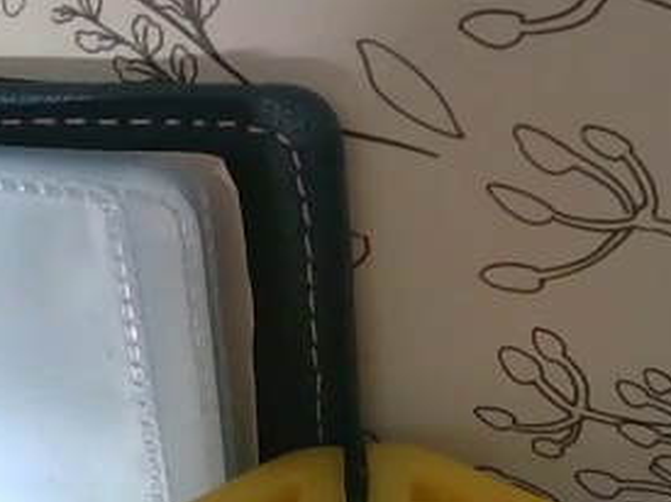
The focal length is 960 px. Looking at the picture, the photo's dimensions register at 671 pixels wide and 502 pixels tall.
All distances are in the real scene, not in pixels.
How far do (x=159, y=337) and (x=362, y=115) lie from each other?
0.086ft

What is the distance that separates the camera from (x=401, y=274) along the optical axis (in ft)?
0.288

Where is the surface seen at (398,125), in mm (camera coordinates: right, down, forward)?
(5, -11, 81)

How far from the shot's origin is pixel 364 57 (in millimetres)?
78

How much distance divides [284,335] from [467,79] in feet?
0.094

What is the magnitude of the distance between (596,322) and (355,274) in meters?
0.022

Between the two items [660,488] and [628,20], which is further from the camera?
[660,488]

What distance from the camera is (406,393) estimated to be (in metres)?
0.095

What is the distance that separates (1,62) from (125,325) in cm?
2.6

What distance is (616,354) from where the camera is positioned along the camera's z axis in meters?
0.088

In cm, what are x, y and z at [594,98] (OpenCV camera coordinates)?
(2.1, -1.2, 7.6)

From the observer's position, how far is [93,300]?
85 mm

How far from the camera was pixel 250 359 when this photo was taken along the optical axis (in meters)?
0.090

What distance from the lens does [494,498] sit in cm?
8.0

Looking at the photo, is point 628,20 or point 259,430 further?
point 259,430

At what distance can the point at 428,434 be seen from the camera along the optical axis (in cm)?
9.7

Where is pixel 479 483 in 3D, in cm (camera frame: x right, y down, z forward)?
(1.2, 1.9, 8.3)

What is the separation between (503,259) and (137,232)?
32 mm

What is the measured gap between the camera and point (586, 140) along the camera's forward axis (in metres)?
0.078

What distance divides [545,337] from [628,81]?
0.084ft
